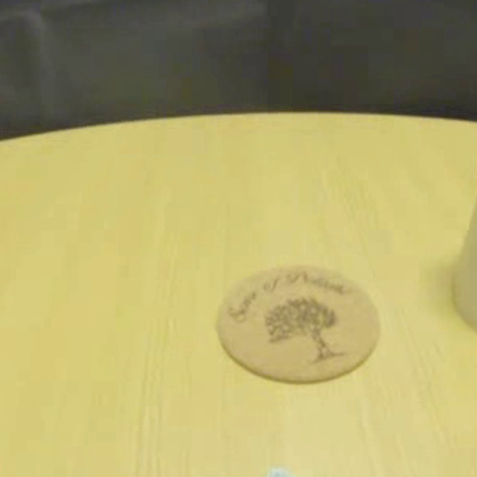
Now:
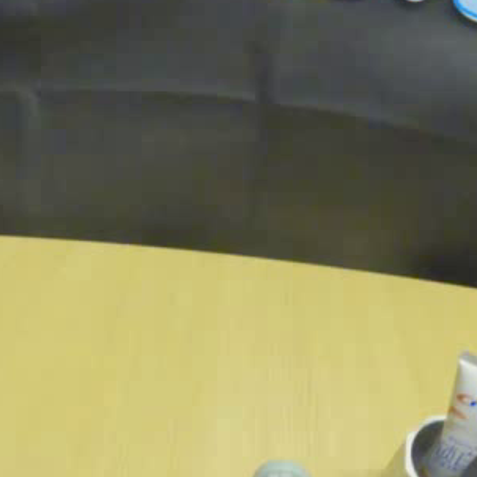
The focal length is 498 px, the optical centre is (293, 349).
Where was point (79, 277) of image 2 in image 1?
[118, 143]
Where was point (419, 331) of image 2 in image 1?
[458, 149]
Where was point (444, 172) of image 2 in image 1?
[443, 25]
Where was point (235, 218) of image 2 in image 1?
[256, 87]
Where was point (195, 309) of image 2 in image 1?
[241, 146]
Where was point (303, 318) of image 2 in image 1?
[346, 145]
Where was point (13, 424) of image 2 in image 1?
[76, 242]
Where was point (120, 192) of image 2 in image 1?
[141, 81]
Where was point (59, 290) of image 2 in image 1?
[101, 153]
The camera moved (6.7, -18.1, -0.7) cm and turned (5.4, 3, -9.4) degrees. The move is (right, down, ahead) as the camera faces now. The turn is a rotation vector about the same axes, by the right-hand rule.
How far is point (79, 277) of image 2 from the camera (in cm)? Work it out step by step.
In image 1: (118, 143)
Lens distortion: too large to triangulate
Depth by eye ≈ 60.2 cm
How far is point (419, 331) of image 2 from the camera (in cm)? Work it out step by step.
In image 1: (458, 149)
Lens distortion: too large to triangulate
Depth by eye ≈ 63.9 cm
